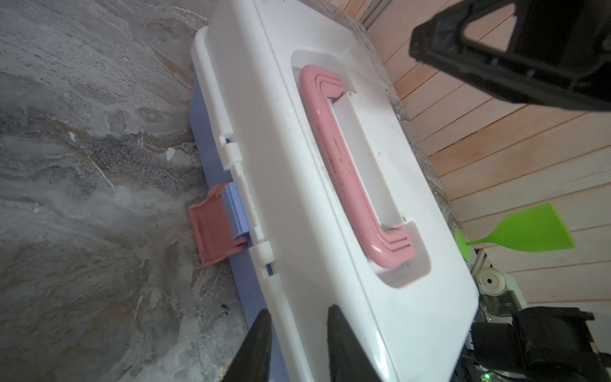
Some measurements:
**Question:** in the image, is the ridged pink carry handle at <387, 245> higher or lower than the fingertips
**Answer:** higher

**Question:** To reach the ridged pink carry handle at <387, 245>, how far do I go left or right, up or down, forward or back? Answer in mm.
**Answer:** right by 49 millimetres, up by 13 millimetres, forward by 31 millimetres

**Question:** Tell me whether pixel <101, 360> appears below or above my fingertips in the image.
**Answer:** below

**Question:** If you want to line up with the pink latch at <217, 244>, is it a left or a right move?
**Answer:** left

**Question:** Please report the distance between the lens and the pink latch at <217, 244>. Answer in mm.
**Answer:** 159 millimetres

